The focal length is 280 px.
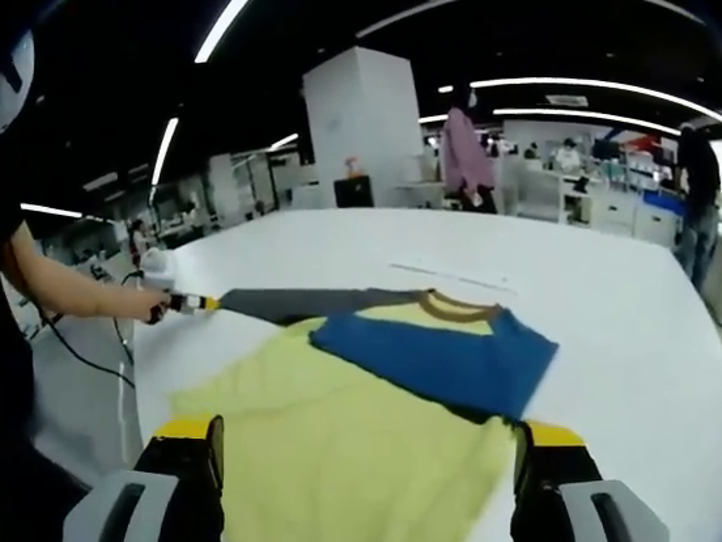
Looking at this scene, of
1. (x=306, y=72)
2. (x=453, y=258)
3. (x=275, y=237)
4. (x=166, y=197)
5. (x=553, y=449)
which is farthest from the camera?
(x=166, y=197)

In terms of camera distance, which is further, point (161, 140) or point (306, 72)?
point (161, 140)

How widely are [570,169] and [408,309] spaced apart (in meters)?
6.129

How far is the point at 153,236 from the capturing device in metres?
3.859

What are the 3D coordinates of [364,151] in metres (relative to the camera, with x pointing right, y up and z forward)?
(0.035, 1.336, 2.890)

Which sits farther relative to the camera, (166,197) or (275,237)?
(166,197)

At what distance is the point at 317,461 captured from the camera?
203 millimetres

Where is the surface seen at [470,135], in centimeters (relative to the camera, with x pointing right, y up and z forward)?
(75.7, 96.7, 168.4)

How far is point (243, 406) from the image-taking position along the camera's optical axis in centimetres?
27.5

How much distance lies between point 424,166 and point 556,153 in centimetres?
429.4

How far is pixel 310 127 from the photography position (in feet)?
10.957

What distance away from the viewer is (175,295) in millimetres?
439

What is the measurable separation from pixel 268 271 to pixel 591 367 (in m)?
0.729

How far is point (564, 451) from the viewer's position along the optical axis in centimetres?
6.2

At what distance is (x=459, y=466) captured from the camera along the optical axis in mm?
175

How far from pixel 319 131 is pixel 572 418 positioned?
3.715 meters

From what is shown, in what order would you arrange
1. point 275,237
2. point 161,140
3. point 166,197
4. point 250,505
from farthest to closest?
point 166,197 → point 161,140 → point 275,237 → point 250,505

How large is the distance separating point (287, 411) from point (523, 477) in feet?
0.840

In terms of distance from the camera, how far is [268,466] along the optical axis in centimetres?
19.9

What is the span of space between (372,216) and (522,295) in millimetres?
887

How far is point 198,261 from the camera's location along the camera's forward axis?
41.59 inches

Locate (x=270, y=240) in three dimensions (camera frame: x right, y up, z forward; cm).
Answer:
(-38.3, 13.4, 112.7)

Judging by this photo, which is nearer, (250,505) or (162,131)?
(250,505)
